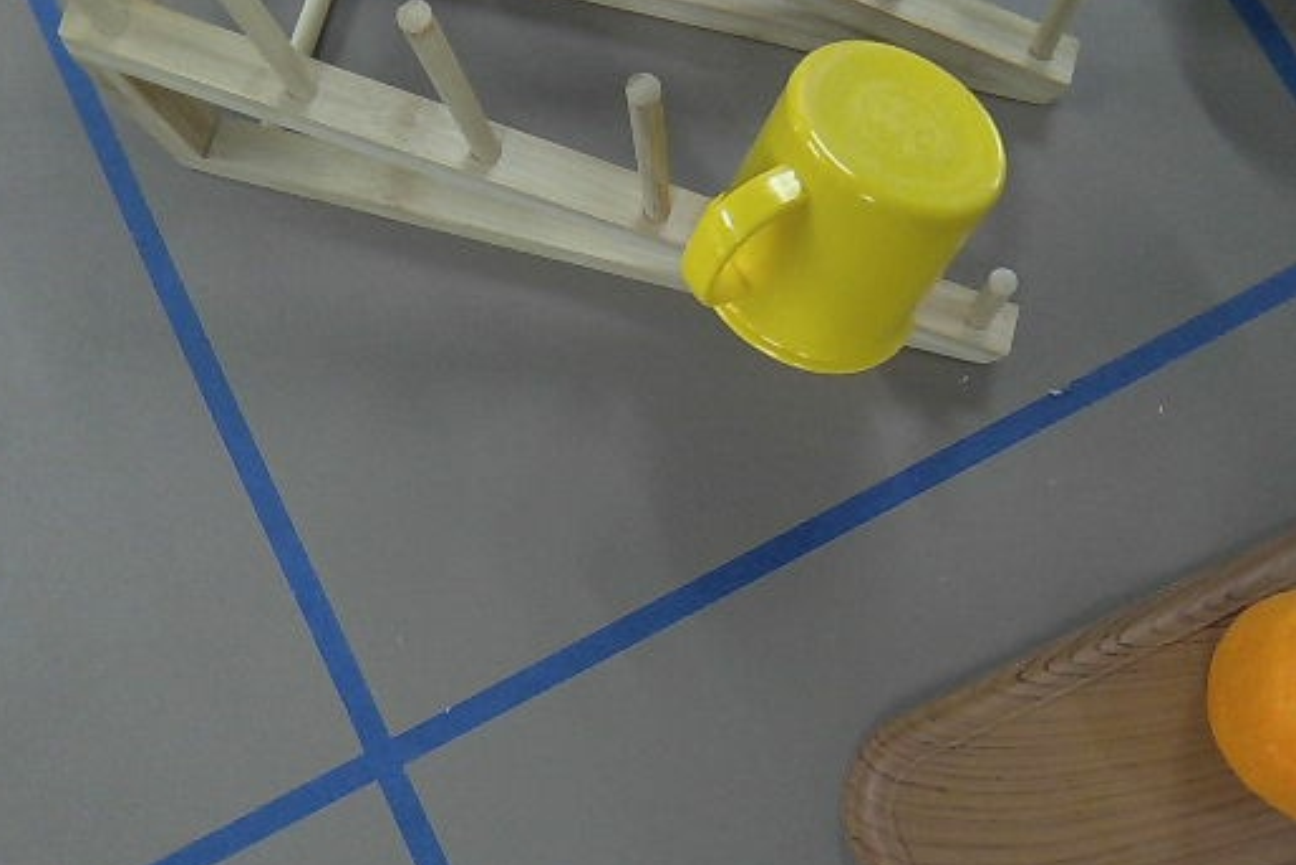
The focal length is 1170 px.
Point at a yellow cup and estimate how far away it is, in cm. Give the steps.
Location: (873, 167)
Edges: (757, 347), (939, 68)
Apparent span = √((939 - 757)² + (347 - 68)²) = 333 px
Real span ≈ 9.4 cm
Depth = focal length · real span / apparent span = 1170 · 9.4 / 333 = 33.0 cm
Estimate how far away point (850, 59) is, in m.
0.327
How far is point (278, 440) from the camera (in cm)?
42.1
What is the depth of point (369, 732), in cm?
40.1
